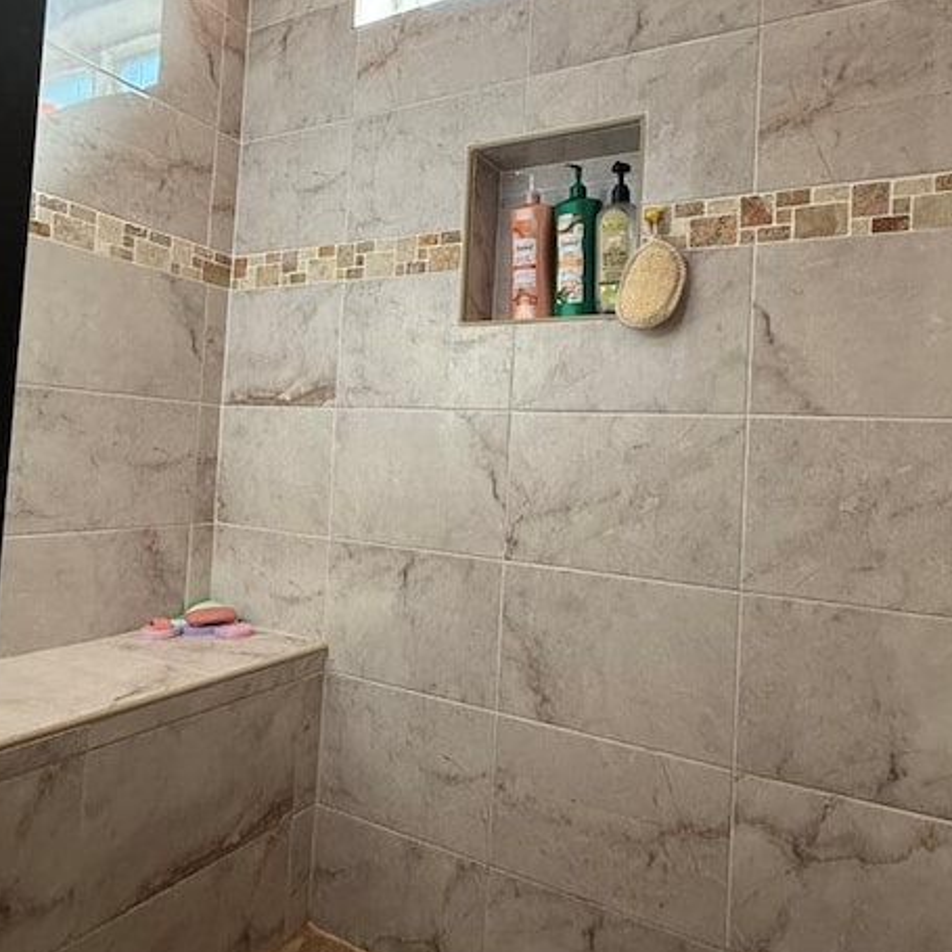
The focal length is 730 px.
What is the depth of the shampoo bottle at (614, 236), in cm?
140.7
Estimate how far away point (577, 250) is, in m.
1.430
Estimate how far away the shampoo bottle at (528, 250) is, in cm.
148.6
